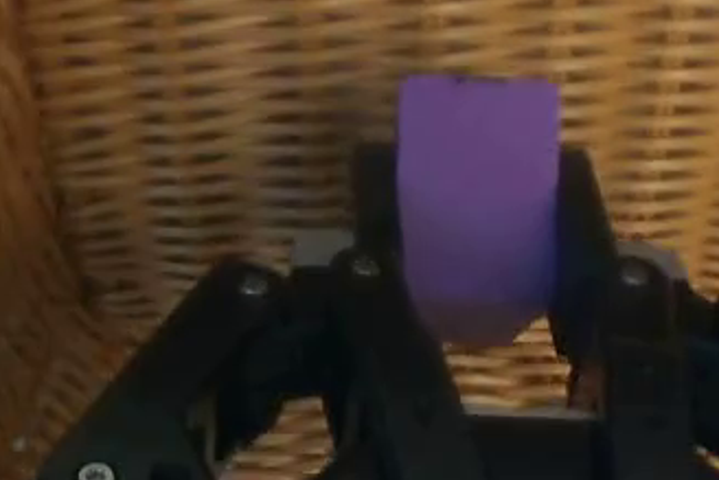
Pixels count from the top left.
Prompt: 5 cm wide hole, the purple triangular block pass or not
(A) No (B) Yes
Response: B

Prompt: Report the longest visible dimension of the purple triangular block.
(A) 8.3 cm (B) 4.2 cm
Response: B

